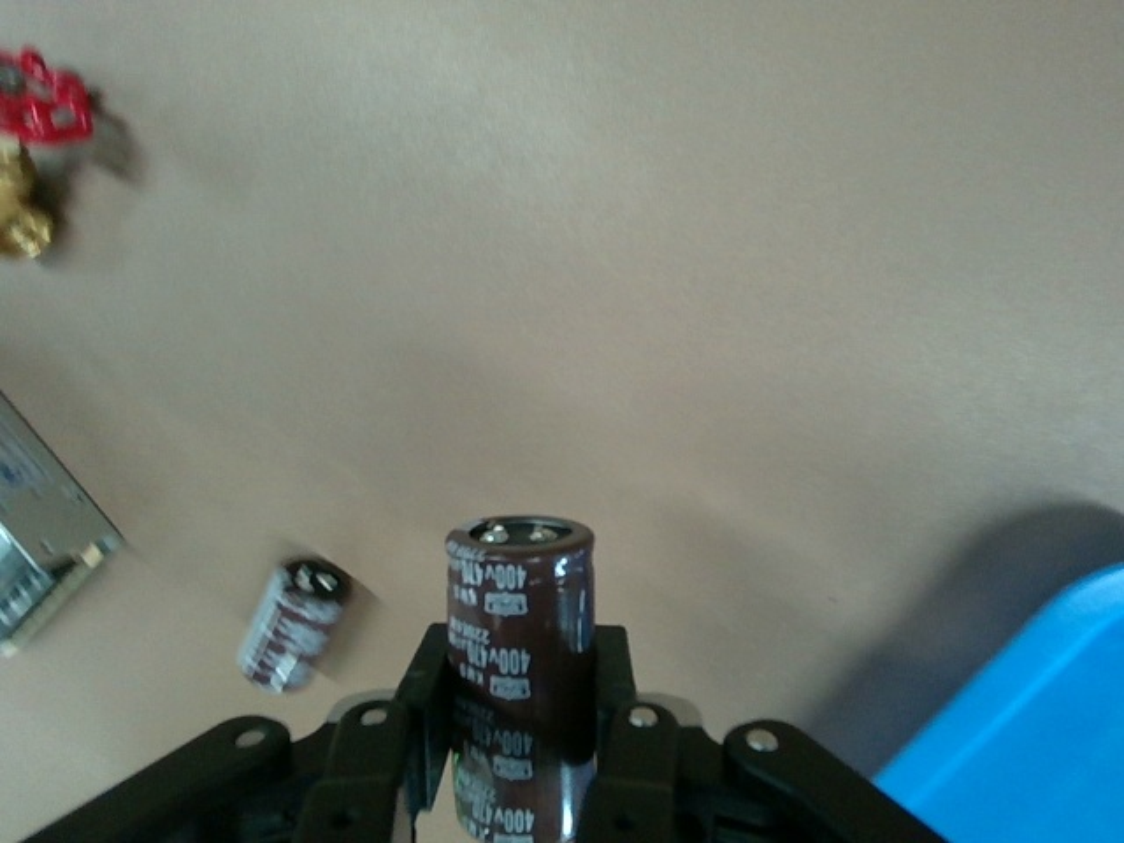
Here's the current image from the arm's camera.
The red handle, as compared with the glossy brown cylindrical capacitor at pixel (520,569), is found further to the left in the image.
Toward the glossy brown cylindrical capacitor, the red handle must move in the image in this vertical direction: down.
depth from camera, the red handle vs the glossy brown cylindrical capacitor: farther
